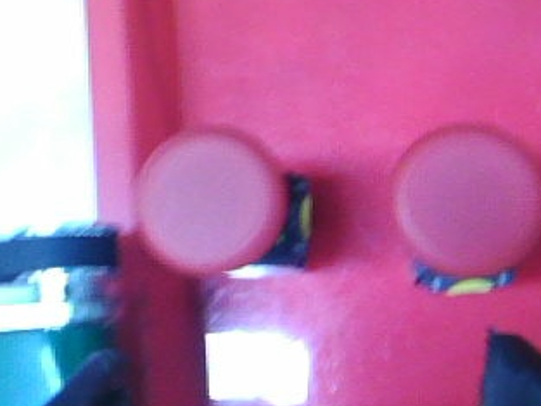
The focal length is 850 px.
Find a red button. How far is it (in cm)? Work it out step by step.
Location: (467, 189)
Edge pixels: (470, 126), (470, 275)
Size in pixels = 275 - 126 = 149 px
Actual size: about 3.6 cm
Depth = focal length * actual size / size in pixels = 850 * 3.6 / 149 = 20.5 cm
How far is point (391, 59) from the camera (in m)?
0.29
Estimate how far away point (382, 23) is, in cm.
29.4
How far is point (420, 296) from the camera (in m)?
0.28
